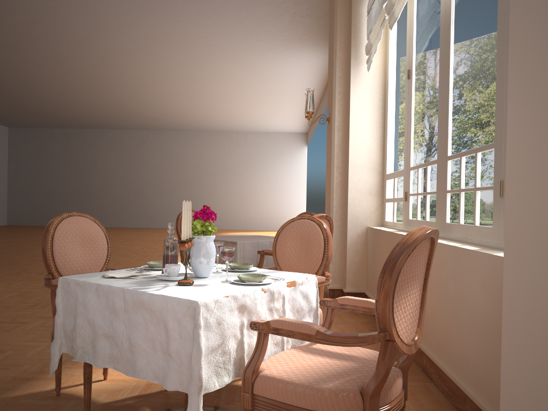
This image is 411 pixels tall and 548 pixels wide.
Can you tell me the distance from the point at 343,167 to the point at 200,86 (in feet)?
26.5

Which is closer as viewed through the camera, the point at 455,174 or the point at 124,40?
the point at 455,174

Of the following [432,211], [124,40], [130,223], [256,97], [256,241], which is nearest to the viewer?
[432,211]

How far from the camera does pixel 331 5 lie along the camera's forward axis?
5.24 meters

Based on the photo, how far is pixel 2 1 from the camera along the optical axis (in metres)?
7.19

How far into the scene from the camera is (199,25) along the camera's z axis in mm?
8001

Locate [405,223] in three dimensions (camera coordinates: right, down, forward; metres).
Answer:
(1.08, 0.10, 3.90)

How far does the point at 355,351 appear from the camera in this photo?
1814 millimetres

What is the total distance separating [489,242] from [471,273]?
25 centimetres

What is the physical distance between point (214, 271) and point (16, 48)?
9346mm

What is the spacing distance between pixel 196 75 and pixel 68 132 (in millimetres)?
10612

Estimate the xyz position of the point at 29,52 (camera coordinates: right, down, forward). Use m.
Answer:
(-4.96, -3.21, 9.62)

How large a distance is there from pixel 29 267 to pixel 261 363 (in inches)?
260

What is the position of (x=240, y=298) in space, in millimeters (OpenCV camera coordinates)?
(-120, 308, 1670)

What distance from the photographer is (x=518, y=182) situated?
42.7 inches

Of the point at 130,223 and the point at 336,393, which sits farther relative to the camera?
the point at 130,223

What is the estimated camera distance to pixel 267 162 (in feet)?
63.4

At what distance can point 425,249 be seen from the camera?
5.14 ft

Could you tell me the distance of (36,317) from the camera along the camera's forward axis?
4.04m

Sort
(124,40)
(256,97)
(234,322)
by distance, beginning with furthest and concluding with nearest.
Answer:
(256,97) → (124,40) → (234,322)

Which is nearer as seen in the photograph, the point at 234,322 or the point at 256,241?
the point at 234,322

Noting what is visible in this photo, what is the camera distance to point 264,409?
1.54 m

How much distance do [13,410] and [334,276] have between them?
3.29 m
